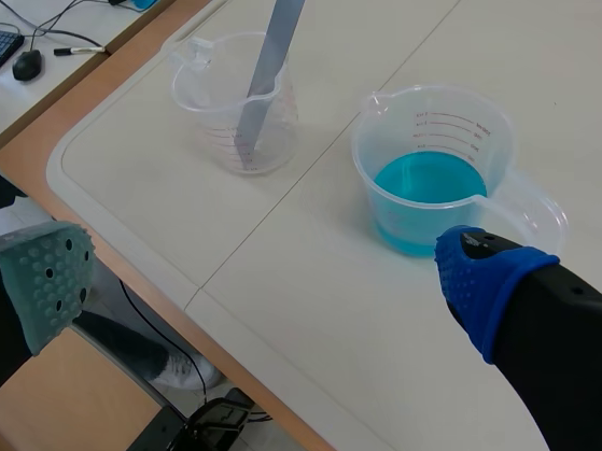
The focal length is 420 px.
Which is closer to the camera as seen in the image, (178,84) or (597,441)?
(597,441)

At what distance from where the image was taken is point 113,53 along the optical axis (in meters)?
0.939

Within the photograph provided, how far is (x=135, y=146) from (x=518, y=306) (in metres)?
0.416

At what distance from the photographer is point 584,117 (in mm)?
331

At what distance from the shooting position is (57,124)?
849 millimetres

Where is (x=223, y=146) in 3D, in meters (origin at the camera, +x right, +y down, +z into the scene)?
(-0.062, -0.062, 0.336)

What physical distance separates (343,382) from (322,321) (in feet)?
0.144

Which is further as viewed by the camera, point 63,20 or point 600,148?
point 63,20

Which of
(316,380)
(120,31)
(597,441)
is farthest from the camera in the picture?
(120,31)

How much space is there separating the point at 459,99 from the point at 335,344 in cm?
17.8

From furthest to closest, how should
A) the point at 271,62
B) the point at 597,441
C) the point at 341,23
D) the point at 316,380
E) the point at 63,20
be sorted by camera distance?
the point at 63,20
the point at 341,23
the point at 271,62
the point at 316,380
the point at 597,441

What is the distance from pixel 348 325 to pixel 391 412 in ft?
0.202

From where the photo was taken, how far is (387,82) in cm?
39.8

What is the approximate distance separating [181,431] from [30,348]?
0.438m

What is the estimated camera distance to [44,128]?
84.9cm

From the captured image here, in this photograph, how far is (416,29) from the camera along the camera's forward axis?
42.6cm

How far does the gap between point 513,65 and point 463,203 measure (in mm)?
222

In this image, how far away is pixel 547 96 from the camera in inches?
13.76

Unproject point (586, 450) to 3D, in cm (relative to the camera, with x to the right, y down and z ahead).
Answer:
(4.7, 3.7, 6.7)

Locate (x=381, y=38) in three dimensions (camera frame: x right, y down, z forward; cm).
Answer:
(8.3, -19.2, 43.1)

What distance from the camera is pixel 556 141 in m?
0.326

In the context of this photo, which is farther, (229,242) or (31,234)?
(229,242)

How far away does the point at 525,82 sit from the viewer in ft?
1.189
